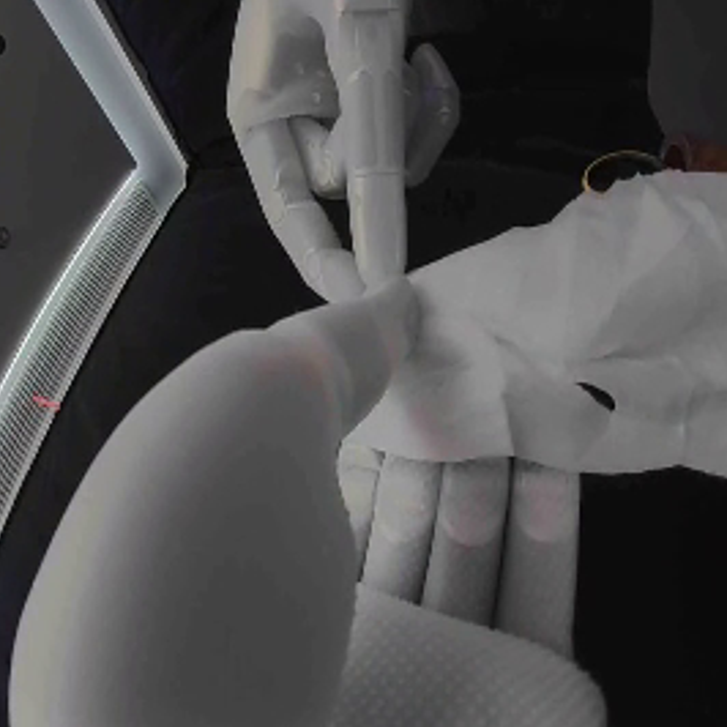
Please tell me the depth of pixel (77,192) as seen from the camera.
98.2 centimetres

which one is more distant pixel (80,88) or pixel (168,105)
pixel (168,105)

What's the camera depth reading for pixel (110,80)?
99.2 centimetres

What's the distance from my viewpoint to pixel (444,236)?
80.9 centimetres

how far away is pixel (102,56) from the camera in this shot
94.3 centimetres

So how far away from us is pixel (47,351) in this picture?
92.8 centimetres

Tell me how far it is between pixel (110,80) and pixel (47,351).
82.3 centimetres

